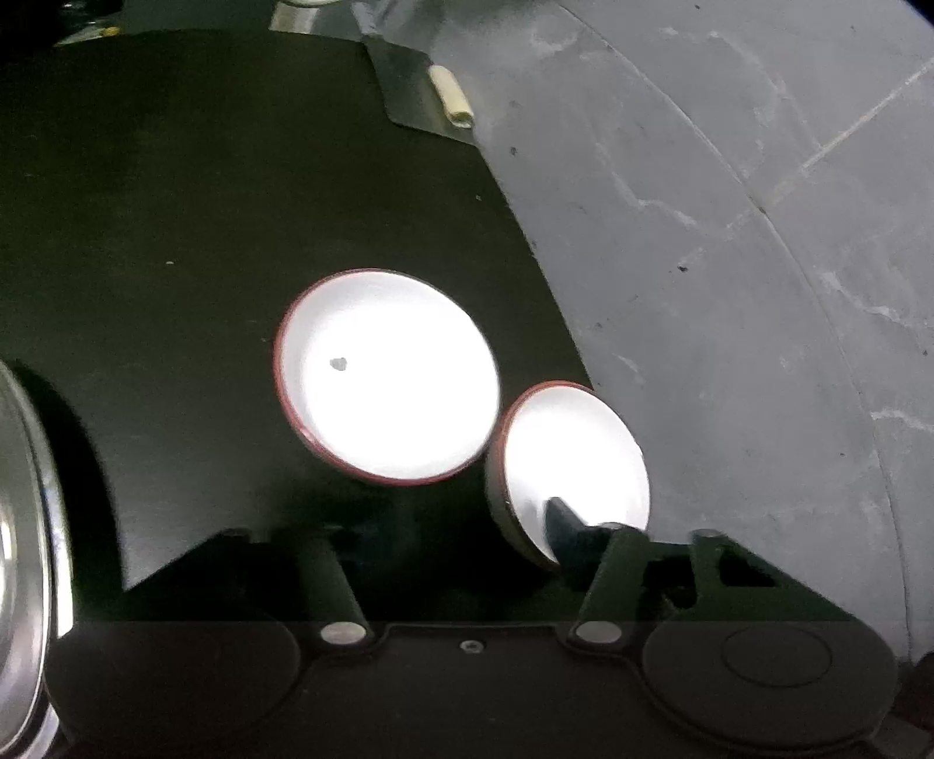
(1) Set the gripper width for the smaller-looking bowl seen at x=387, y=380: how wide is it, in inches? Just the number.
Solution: 3.5
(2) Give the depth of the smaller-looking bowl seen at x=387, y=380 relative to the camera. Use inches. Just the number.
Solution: 7.4
